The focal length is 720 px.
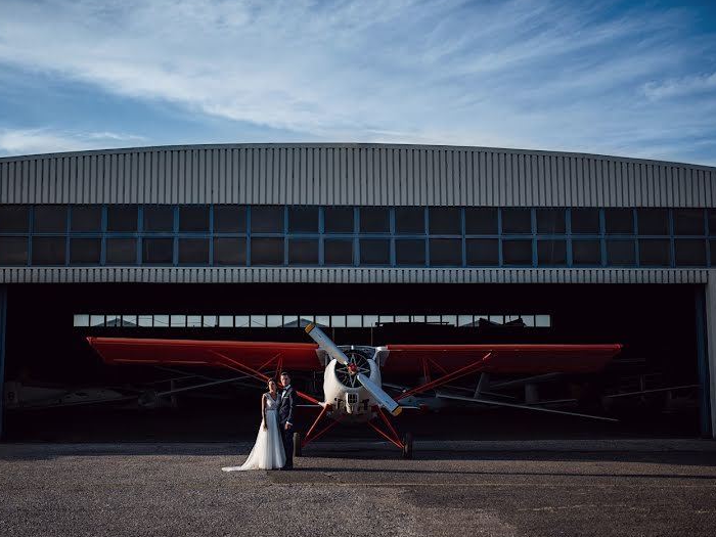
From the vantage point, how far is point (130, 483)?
1046 cm

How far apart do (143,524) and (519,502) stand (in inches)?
181

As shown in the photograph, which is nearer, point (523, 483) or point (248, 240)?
point (523, 483)

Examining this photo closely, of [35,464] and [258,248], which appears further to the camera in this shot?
[258,248]

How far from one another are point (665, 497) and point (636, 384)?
1827 centimetres

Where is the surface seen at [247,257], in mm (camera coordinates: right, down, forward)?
(-2572, -261, 16612)

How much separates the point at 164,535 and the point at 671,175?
15.0 metres

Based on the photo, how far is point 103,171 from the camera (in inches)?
649

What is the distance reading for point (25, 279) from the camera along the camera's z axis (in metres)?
16.0

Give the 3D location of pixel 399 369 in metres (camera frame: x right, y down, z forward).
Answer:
(0.90, 2.22, 15.86)

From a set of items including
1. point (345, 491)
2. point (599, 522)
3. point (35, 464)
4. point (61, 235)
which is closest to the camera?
point (599, 522)

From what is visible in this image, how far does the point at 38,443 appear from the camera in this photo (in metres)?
16.2

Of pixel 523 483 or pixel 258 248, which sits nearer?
pixel 523 483

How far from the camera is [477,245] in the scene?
17.2 metres

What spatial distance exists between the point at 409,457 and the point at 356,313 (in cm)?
1600

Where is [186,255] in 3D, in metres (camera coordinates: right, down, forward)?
(-3.96, -0.31, 16.51)

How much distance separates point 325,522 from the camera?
789cm

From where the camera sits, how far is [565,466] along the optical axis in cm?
1267

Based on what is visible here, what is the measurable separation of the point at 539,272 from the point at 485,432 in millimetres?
5319

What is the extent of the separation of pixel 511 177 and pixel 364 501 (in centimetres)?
1032

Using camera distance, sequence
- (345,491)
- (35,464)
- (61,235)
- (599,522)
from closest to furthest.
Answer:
(599,522), (345,491), (35,464), (61,235)

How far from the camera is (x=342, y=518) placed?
26.6 ft

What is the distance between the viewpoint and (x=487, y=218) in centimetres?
1727
